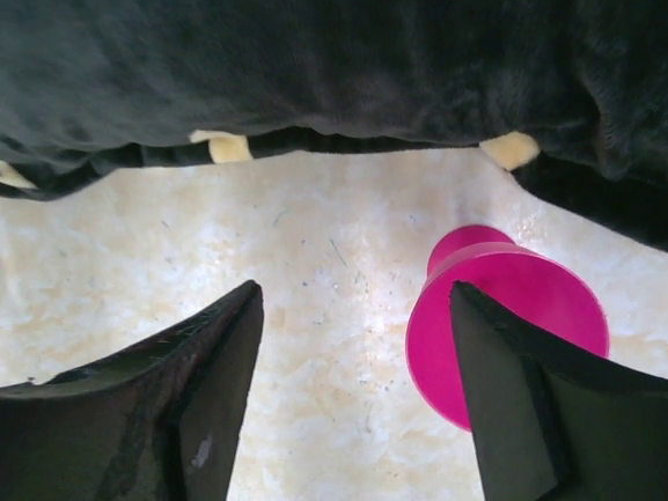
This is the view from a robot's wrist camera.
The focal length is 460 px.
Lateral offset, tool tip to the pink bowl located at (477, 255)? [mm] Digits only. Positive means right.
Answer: 49
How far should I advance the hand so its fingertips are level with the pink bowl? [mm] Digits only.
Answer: 32
